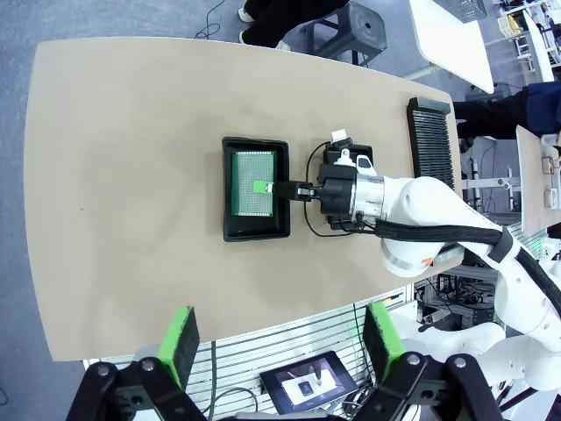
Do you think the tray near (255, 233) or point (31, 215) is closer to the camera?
point (31, 215)
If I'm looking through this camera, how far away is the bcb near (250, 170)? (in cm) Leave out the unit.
55.9
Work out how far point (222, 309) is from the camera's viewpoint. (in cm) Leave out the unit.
58.9
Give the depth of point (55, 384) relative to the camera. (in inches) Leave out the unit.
42.3
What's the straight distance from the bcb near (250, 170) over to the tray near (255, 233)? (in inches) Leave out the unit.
4.9
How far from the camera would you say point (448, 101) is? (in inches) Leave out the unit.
36.6
